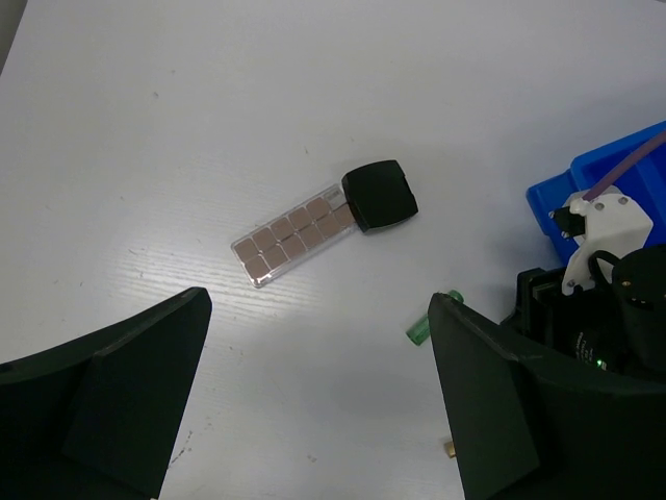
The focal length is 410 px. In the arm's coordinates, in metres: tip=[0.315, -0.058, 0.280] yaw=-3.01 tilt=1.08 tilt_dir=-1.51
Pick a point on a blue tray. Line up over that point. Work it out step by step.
Blue tray: at (643, 182)
Going straight down, the gripper lands at: (291, 321)
Gap right in the picture: about 0.348 m
Gap up in the picture: about 0.140 m
Picture right, in the arm's axes = (cos(yaw), sin(yaw)) = (cos(-3.01), sin(-3.01)) = (-0.991, -0.131)
Picture up, in the arm's axes = (-sin(yaw), cos(yaw)) = (0.131, -0.991)
Move = gap right * picture right + gap up * picture up = 0.348 * (-0.991, -0.131) + 0.140 * (0.131, -0.991) = (-0.327, -0.184) m
Goal = tip + move = (0.315, -0.058) + (-0.327, -0.184) = (-0.012, -0.242) m
Length of the move = sqrt((-0.327)^2 + (-0.184)^2) = 0.375 m
Lined up already (within 0.02 m)? 0.375 >= 0.02, so no
